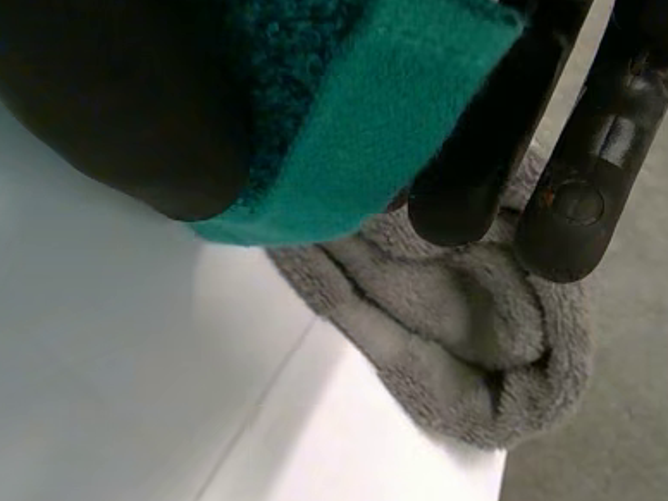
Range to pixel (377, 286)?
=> The camera is 0.286 metres from pixel (377, 286).
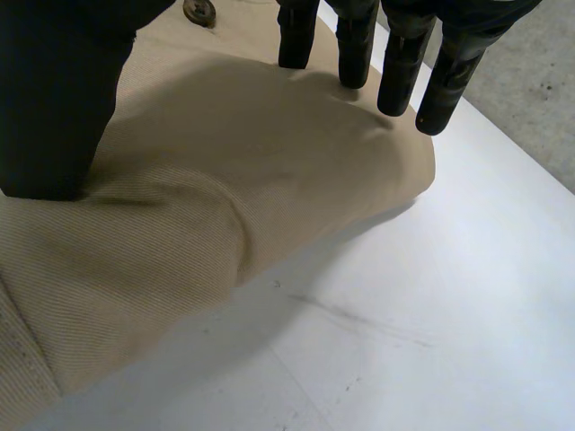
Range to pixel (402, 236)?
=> The camera is 0.226 metres from pixel (402, 236).
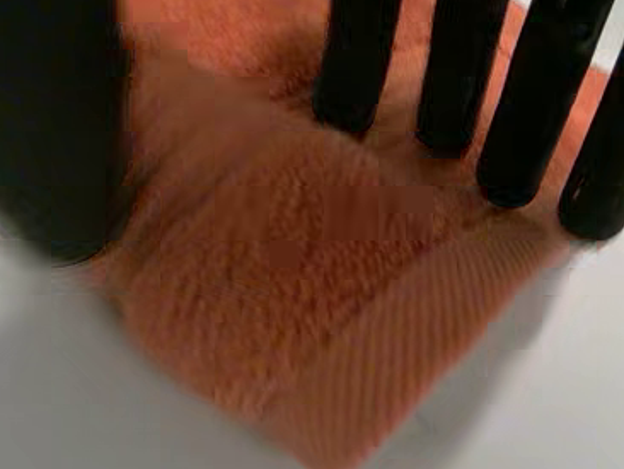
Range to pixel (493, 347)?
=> The camera is 0.152 metres from pixel (493, 347).
